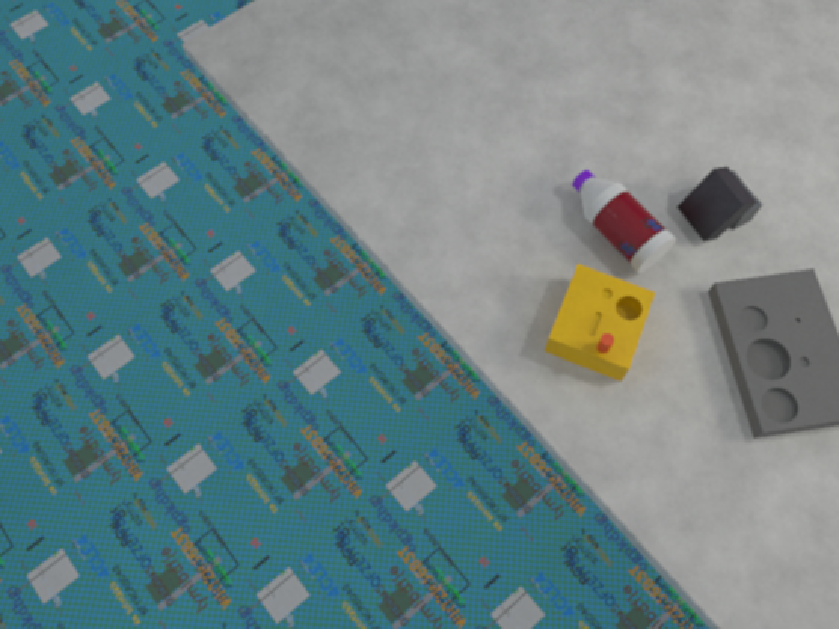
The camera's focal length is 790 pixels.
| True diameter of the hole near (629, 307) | 34 millimetres |
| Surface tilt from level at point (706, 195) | 59° |
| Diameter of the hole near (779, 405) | 44 millimetres |
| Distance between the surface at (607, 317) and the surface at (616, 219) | 136 millimetres |
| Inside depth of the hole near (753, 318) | 7 millimetres |
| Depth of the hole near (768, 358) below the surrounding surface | 15 millimetres |
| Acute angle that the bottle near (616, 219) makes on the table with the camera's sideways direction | 53° |
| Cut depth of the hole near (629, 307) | 27 millimetres |
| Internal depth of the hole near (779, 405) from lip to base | 10 millimetres |
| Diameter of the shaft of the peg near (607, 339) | 16 millimetres |
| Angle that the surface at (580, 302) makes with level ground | 0° |
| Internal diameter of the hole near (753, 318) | 35 millimetres |
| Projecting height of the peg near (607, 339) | 29 millimetres |
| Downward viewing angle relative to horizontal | 67° |
